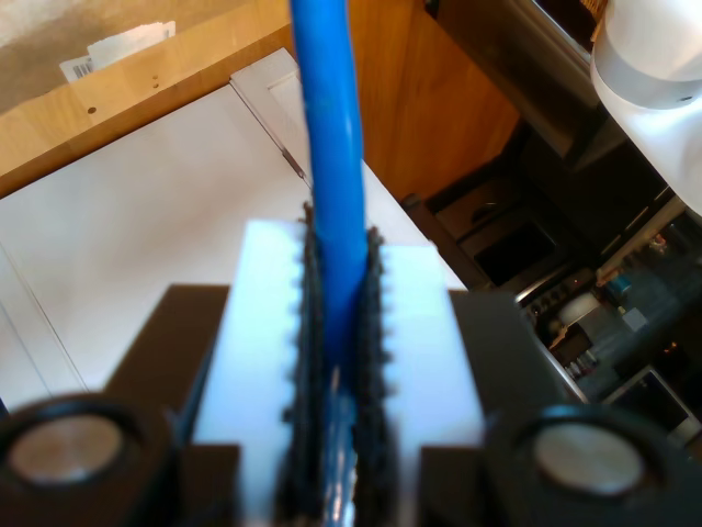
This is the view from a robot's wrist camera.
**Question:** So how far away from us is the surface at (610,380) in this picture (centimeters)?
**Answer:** Roughly 383.4 centimeters.

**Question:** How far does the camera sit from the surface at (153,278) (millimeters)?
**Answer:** Approximately 1758 millimeters.

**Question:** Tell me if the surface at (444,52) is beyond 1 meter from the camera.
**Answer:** yes

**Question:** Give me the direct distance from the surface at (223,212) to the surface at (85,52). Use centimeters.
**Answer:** Roughly 142.8 centimeters in a straight line.

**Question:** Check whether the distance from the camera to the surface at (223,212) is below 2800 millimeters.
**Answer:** yes

